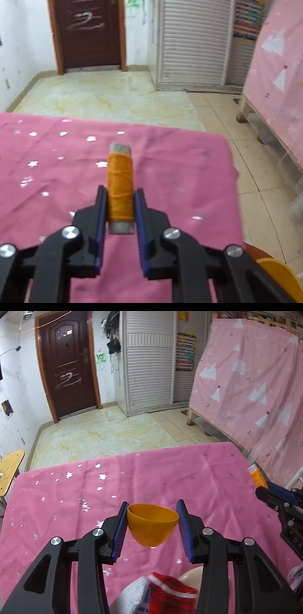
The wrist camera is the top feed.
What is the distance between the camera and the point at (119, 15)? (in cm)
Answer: Looks like 196.9 centimeters.
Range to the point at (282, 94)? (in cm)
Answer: It's 112.4 centimeters away.
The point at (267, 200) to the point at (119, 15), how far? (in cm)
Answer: That's roughly 230.3 centimeters.
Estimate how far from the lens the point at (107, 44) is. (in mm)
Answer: Maybe 2239 millimeters.
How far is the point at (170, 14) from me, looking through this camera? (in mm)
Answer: 1538 millimeters, roughly.
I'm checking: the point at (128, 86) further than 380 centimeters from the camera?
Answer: Nope
